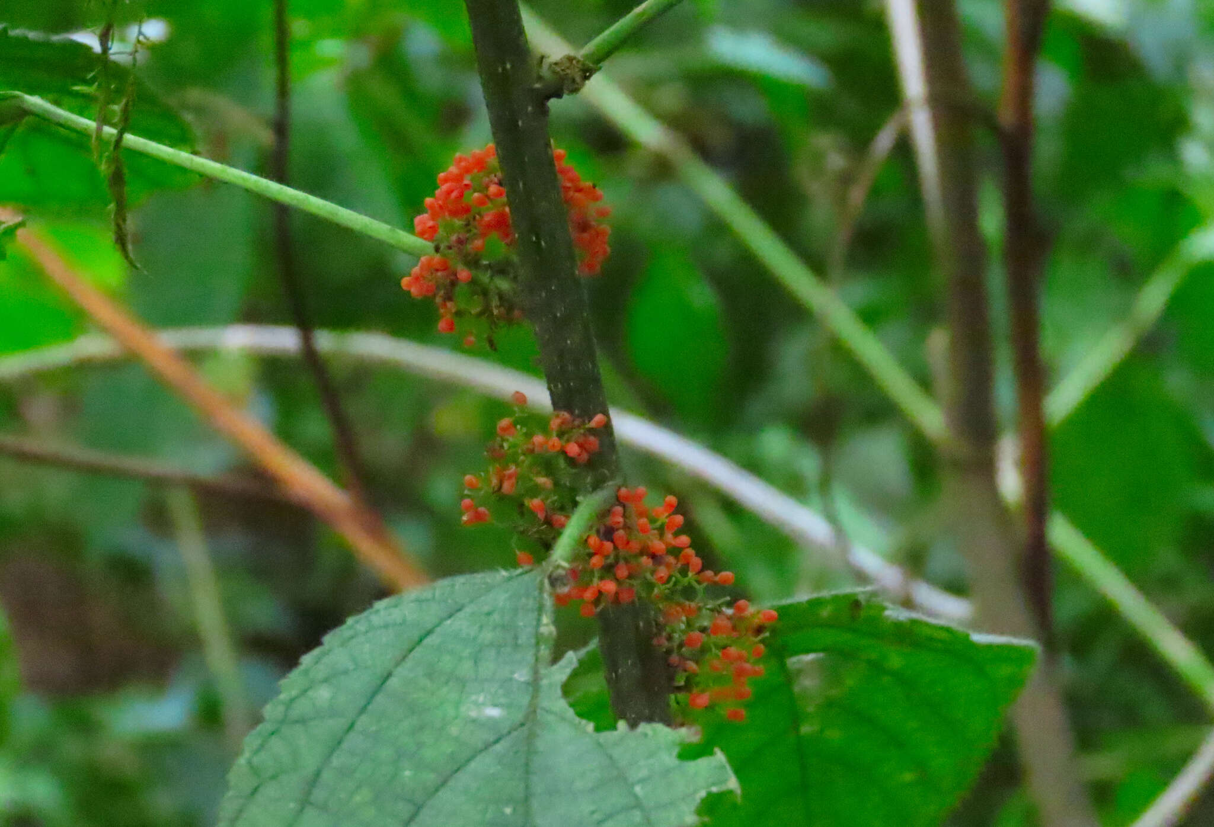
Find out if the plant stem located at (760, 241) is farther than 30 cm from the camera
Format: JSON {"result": true}
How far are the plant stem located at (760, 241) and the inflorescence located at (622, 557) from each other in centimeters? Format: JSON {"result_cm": 29.1}
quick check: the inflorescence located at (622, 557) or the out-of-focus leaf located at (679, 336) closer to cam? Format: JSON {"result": "inflorescence"}
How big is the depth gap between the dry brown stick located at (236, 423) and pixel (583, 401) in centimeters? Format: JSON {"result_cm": 23.2}
